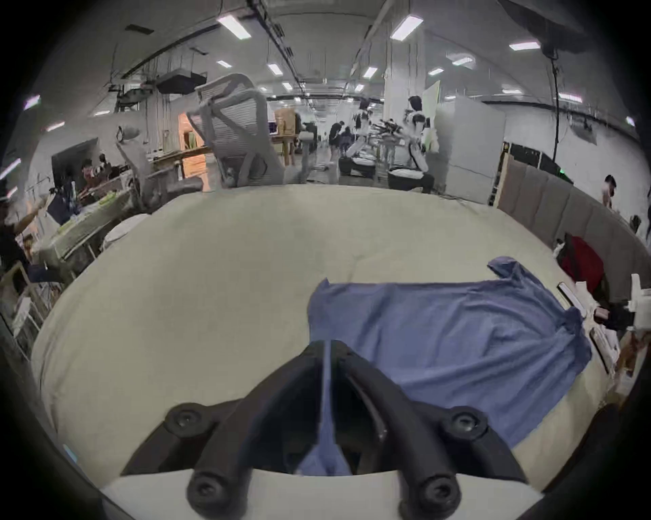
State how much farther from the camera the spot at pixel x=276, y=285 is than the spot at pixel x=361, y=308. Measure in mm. 43 mm
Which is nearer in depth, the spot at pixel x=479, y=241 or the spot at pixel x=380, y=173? the spot at pixel x=479, y=241
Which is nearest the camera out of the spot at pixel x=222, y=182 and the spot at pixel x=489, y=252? the spot at pixel x=489, y=252
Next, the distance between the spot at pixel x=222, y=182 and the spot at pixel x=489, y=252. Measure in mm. 1203 mm
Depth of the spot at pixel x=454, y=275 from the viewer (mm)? 351 mm
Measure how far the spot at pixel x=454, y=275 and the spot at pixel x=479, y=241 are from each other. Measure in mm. 275 mm
